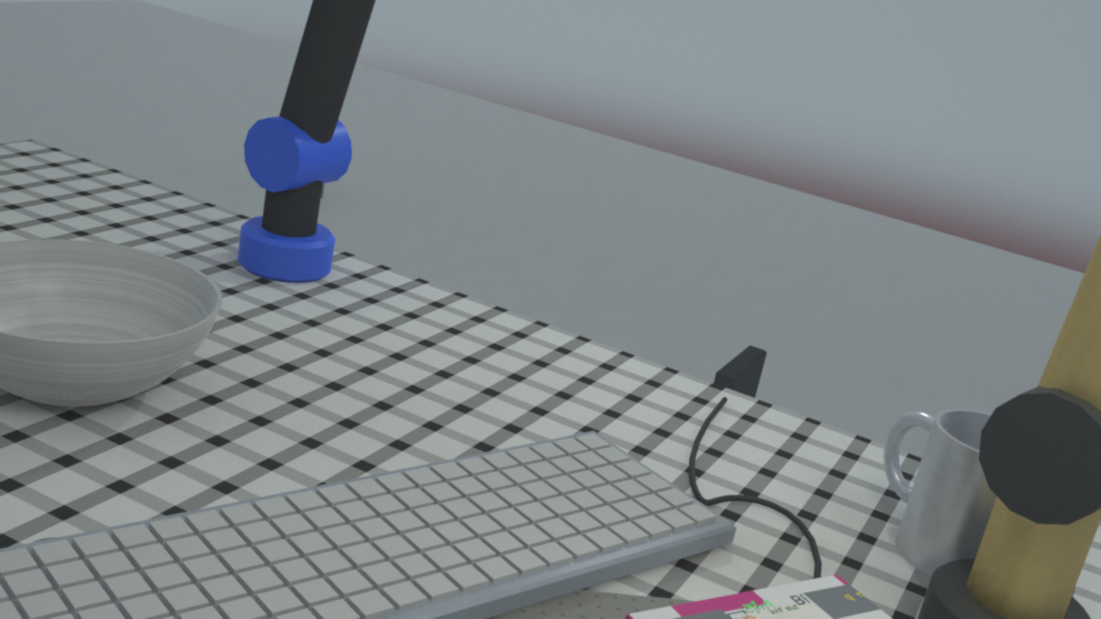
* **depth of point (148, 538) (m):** 0.611
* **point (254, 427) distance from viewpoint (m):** 0.781
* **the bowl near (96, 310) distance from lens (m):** 0.847
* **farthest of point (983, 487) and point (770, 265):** point (770, 265)
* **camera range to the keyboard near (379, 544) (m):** 0.646
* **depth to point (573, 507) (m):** 0.721
